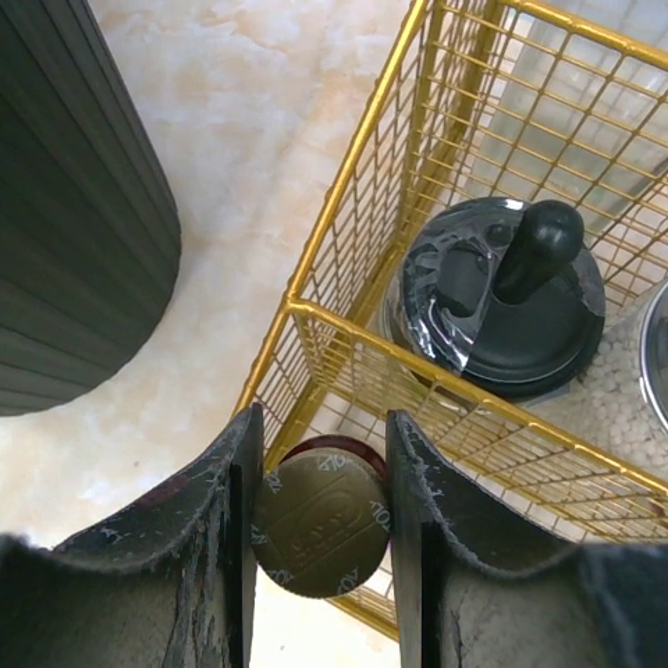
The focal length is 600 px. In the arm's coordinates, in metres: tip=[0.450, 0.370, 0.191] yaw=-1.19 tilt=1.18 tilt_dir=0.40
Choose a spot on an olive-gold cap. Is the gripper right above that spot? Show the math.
Olive-gold cap: at (322, 519)
Spot straight below the gripper: (345, 479)
Gap right in the picture ≈ 0.000 m
Gap up in the picture ≈ -0.025 m
Picture right, in the arm's axes = (cos(yaw), sin(yaw)) = (cos(-1.19), sin(-1.19)) = (0.372, -0.928)
Picture up, in the arm's axes = (-sin(yaw), cos(yaw)) = (0.928, 0.372)
Move = gap right × picture right + gap up × picture up = 0.000 × (0.372, -0.928) + (-0.025) × (0.928, 0.372) = (-0.023, -0.009) m
New position = tip + move = (0.450, 0.370) + (-0.023, -0.009) = (0.427, 0.361) m
Distance to move = √((-0.023)² + (-0.009)²) = 0.025 m
Lined up (within 0.02 m)? 0.025 ≥ 0.02, so no
